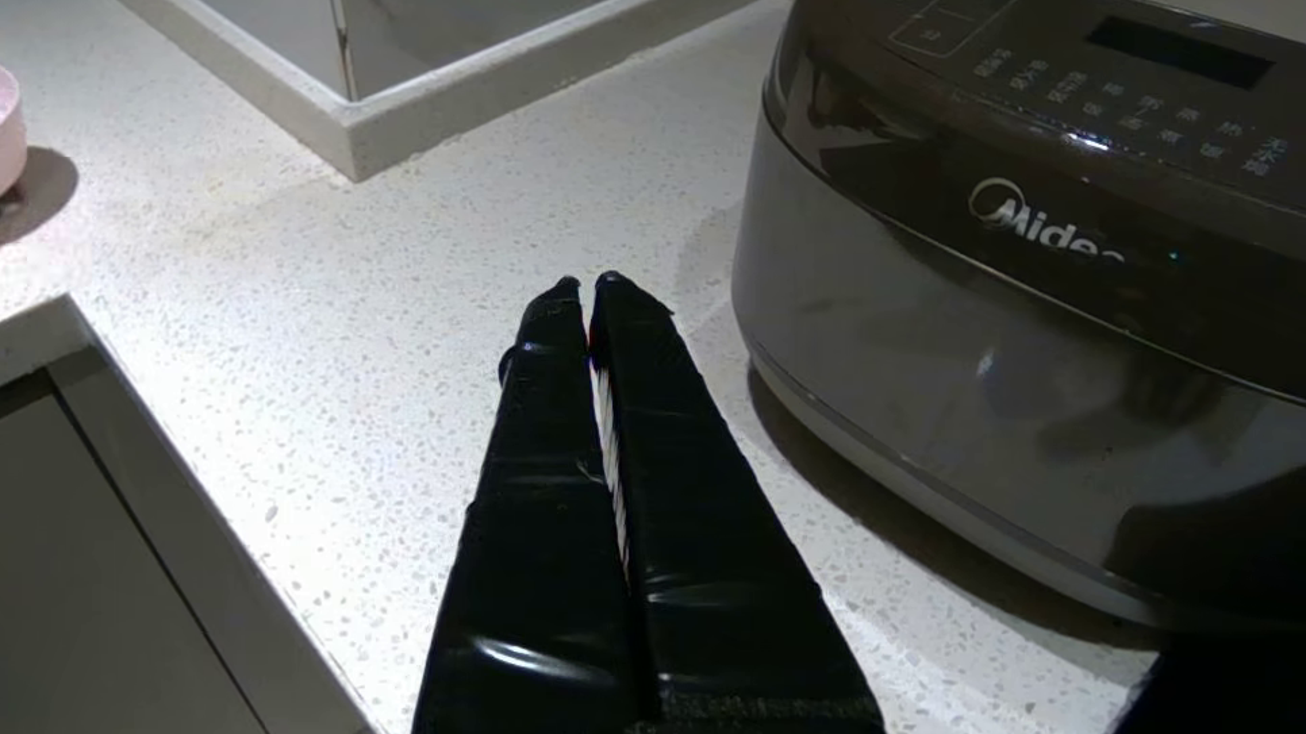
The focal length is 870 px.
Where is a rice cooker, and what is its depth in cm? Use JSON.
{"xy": [1061, 257], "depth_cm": 21.9}
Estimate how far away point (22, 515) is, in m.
0.535
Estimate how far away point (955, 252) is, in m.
0.240
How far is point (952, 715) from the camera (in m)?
0.294
